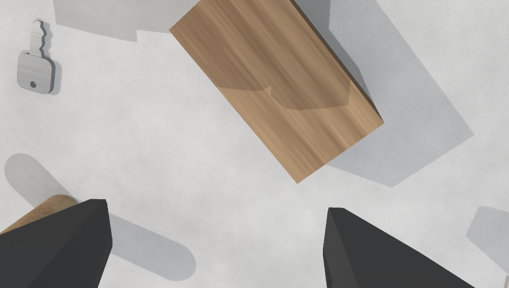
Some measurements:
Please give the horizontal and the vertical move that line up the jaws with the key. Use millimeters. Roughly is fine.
118 left, then 15 up

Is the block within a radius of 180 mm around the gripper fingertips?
Yes

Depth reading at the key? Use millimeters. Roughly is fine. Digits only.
252

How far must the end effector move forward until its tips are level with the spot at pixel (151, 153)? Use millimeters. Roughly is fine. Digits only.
120

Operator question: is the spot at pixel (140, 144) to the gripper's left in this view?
Yes

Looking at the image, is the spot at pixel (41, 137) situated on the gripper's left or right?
left

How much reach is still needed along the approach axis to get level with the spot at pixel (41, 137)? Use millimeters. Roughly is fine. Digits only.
130

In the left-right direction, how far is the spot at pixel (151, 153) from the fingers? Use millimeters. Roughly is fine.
53 left

